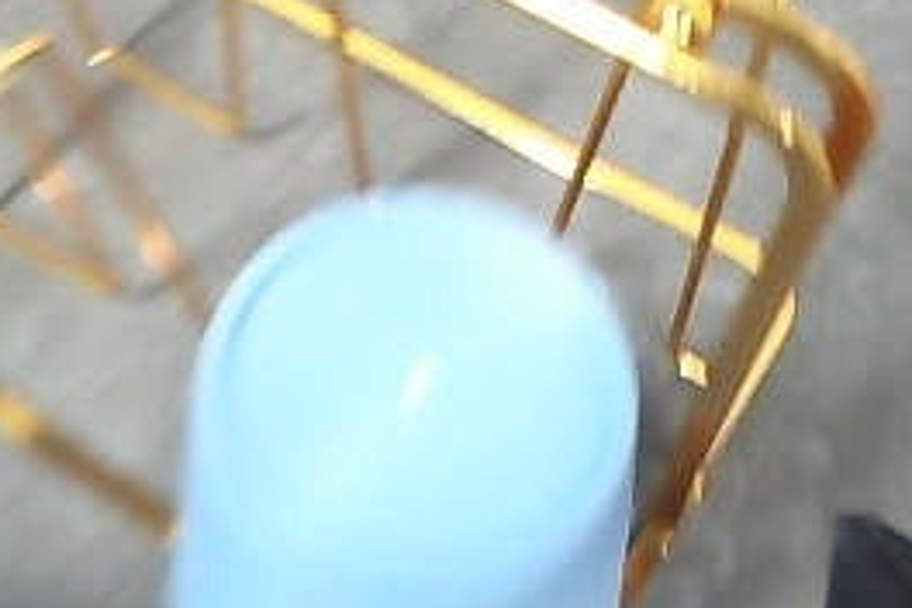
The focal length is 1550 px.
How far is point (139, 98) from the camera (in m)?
0.387
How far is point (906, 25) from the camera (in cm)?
37.7
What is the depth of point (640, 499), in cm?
32.9
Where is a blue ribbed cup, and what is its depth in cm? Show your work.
Position in the image: (412, 419)
Opposite edges: (184, 491), (624, 535)
Size in the image = √((624 − 184)² + (535 − 491)²) = 442 px
Actual size ≈ 5.7 cm
Distance = focal length × actual size / size in the image = 1550 × 5.7 / 442 = 20.0 cm
